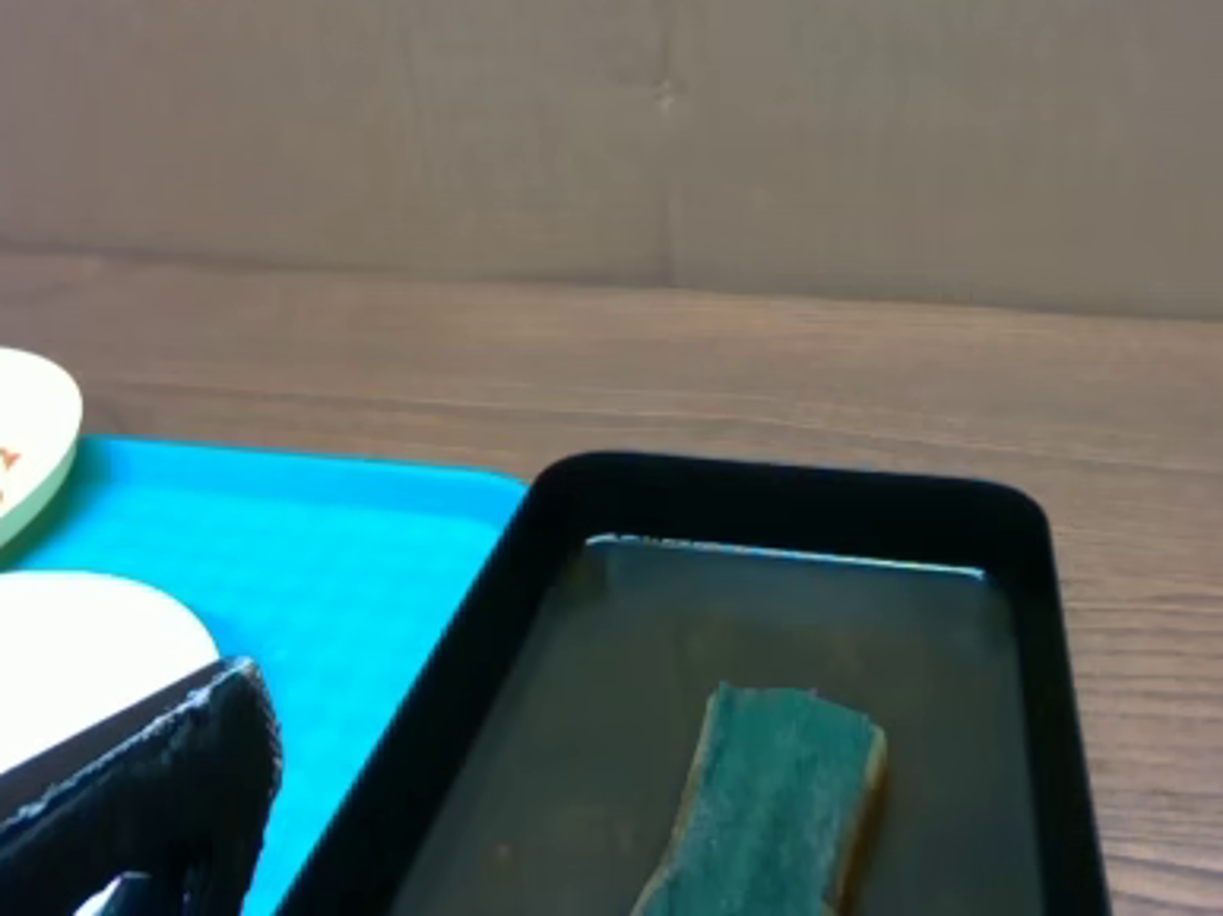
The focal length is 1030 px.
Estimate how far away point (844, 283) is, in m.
0.645
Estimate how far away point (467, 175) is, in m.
0.644
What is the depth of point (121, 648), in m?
0.336
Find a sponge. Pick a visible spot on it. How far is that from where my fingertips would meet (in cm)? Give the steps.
Where the fingertips would meet: at (758, 719), depth ≈ 9.5 cm
Sponge: at (765, 797), depth ≈ 27.1 cm
Forward = object depth − fingertip depth = 27.1 − 9.5 = 17.6 cm
Right of the fingertips ≈ 0.1 cm
Down from the fingertips ≈ 8.6 cm
Total distance = √(forward² + right² + down²) = √(17.6² + 0.1² + 8.6²) = 19.6 cm
